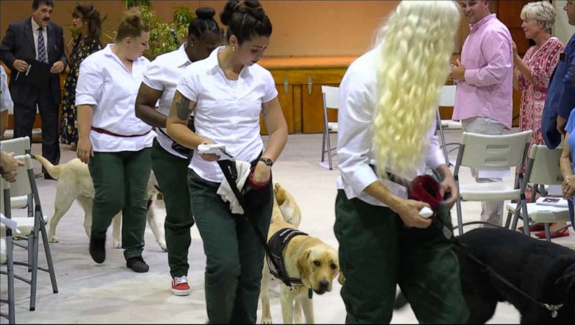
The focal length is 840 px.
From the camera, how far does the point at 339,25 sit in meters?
12.3

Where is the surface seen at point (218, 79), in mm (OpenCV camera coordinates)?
(-249, -299, 3031)

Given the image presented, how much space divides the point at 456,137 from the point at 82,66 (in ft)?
20.7

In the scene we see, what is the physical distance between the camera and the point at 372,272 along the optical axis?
2385 mm

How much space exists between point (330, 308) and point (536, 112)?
12.1ft

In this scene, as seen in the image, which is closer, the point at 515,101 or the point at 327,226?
the point at 327,226

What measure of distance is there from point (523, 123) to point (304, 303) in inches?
116

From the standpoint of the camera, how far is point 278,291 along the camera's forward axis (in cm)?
430

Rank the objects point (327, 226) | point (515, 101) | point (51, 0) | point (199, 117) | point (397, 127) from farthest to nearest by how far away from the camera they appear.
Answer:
point (515, 101), point (51, 0), point (327, 226), point (199, 117), point (397, 127)

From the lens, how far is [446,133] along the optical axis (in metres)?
10.3

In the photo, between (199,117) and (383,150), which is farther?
(199,117)

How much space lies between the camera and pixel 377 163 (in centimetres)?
238

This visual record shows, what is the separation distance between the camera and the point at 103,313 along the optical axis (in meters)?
3.05

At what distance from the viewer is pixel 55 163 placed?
7.97 meters

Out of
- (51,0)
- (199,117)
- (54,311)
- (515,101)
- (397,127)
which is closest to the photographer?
(397,127)

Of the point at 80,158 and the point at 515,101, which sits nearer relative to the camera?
the point at 80,158

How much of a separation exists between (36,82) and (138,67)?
3.42 metres

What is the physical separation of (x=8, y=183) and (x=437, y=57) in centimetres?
213

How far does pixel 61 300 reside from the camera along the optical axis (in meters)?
4.20

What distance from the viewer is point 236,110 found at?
304 cm

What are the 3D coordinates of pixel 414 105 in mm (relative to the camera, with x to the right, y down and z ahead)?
(354, -160, 2359)

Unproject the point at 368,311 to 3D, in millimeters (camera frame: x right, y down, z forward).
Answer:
(231, 424, 2395)

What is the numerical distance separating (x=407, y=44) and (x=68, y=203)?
3490 mm
